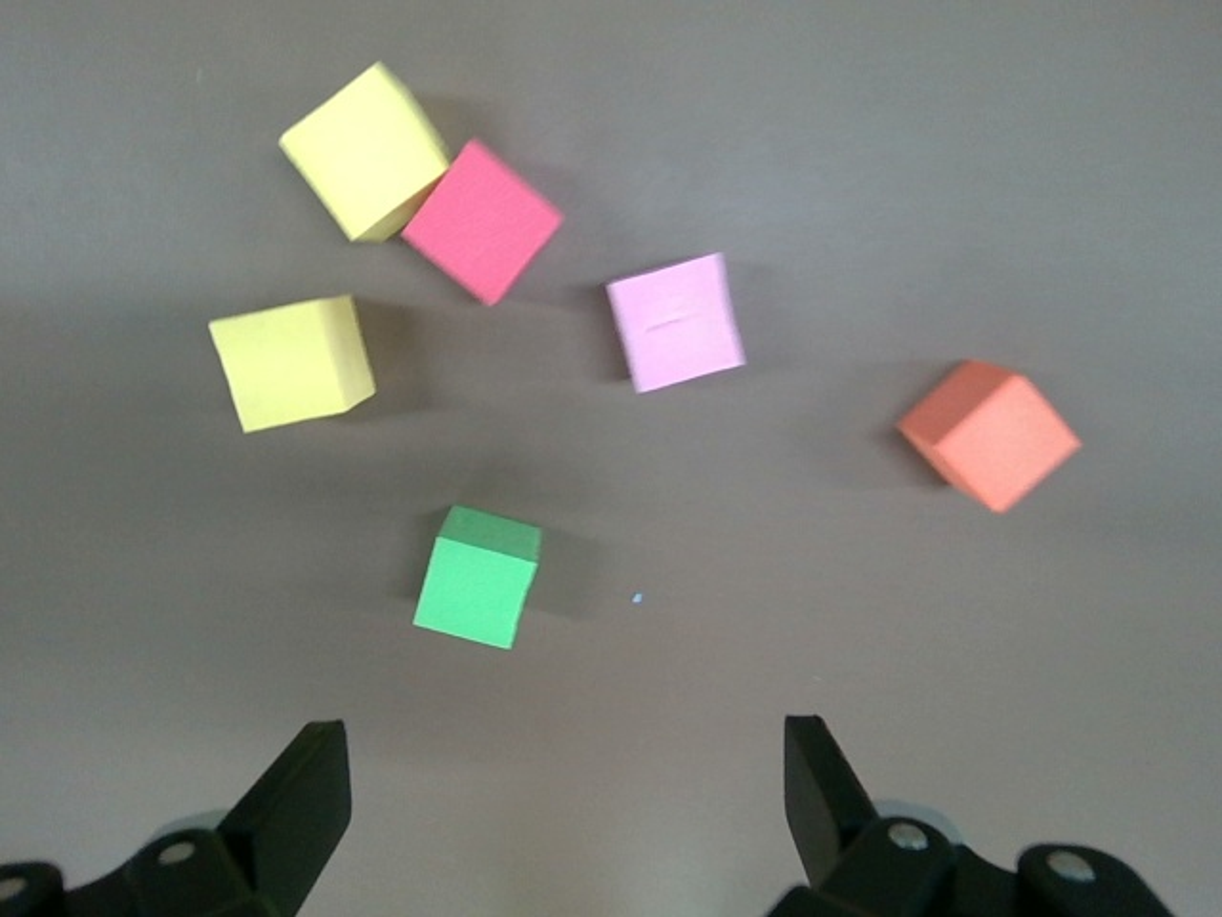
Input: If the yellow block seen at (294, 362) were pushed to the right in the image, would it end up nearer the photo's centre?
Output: Yes.
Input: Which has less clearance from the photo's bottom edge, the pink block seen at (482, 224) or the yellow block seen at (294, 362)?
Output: The yellow block.
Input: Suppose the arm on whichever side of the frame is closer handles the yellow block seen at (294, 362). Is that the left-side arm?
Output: Yes.
